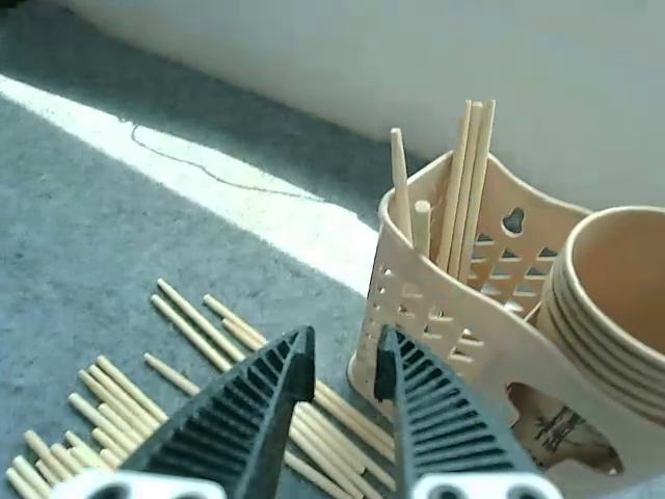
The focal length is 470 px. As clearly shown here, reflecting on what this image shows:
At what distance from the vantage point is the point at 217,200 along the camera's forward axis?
0.41 metres

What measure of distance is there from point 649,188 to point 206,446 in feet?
1.39

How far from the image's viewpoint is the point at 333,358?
12.59 inches

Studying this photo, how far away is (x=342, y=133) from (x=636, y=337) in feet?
1.17

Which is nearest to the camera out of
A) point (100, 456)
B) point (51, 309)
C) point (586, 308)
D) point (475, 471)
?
point (475, 471)

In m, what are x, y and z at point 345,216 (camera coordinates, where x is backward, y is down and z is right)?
(-0.412, -0.030, 0.001)

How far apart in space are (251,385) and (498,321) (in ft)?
0.33

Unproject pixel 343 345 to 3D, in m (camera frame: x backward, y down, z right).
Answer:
(-0.327, 0.067, -0.001)

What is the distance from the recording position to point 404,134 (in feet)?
1.56

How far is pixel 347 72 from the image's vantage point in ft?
1.50

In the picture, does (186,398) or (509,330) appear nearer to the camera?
(509,330)

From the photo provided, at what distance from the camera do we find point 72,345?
30.6cm

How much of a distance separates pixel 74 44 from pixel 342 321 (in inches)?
18.95

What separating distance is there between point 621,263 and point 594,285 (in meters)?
0.01

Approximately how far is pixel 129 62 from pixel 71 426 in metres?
0.42

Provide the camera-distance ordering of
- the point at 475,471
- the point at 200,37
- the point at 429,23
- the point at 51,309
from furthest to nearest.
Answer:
the point at 200,37 → the point at 429,23 → the point at 51,309 → the point at 475,471

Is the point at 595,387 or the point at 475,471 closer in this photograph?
the point at 475,471

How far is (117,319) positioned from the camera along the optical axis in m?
0.32

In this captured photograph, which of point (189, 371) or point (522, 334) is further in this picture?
point (189, 371)

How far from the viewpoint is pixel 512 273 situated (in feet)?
0.81

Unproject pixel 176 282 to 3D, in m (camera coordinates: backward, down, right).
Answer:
(-0.346, 0.024, -0.124)

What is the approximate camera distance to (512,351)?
17.5 centimetres

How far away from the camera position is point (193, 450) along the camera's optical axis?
0.273 ft
